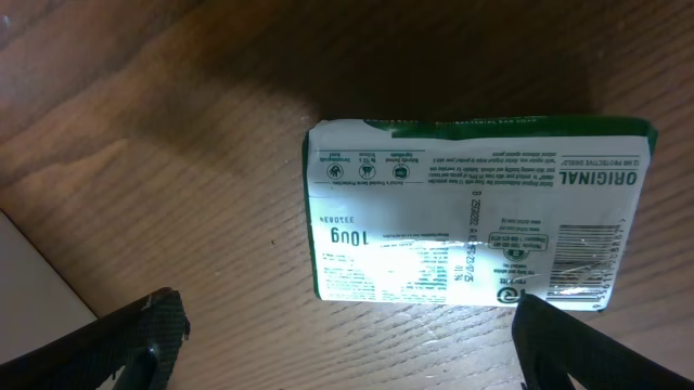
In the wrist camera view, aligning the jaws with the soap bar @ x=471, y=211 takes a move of 3.4 centimetres to the right and 2.8 centimetres up.
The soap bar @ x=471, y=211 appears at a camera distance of 9.4 centimetres.
